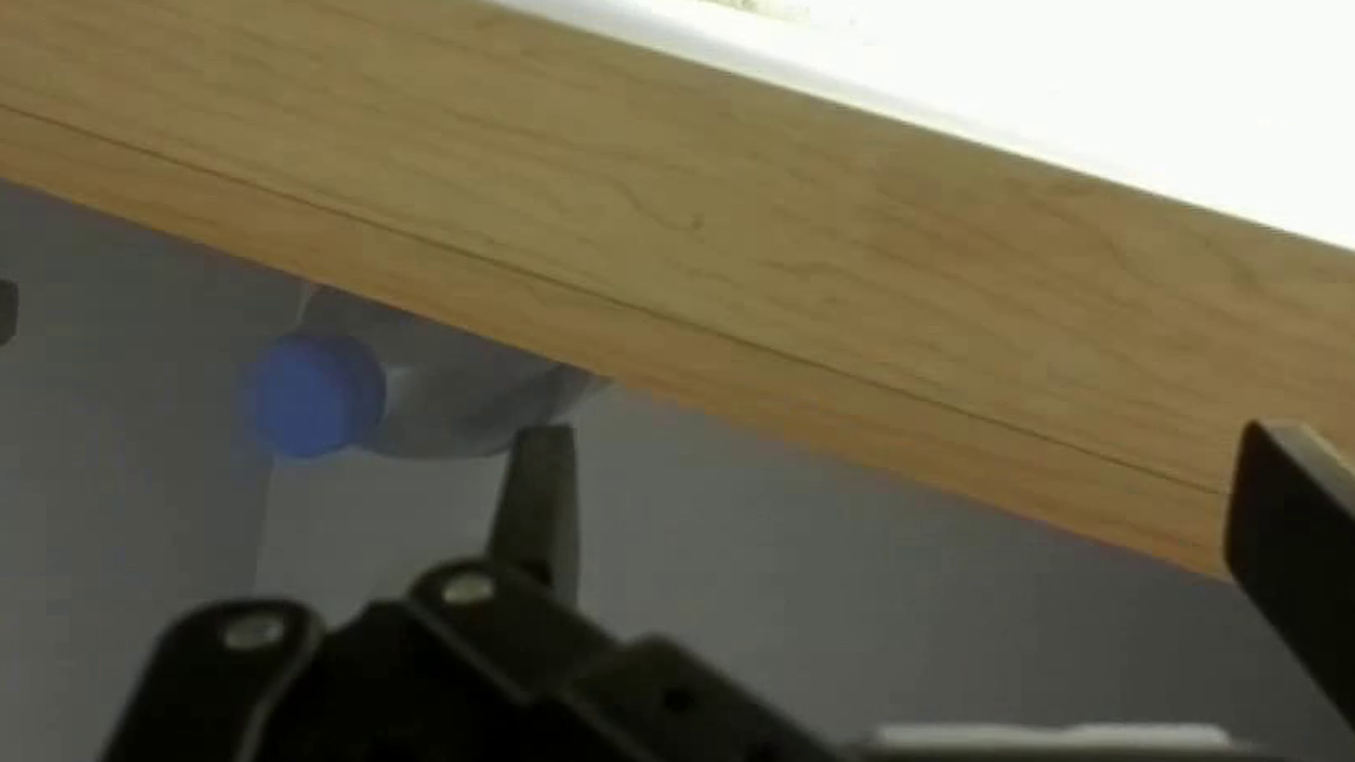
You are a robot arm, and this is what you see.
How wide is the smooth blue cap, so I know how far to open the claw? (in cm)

Measured across, the smooth blue cap comes to 3.3 centimeters.

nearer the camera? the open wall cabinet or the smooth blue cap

Of the open wall cabinet and the smooth blue cap, nearest the camera position is the smooth blue cap.

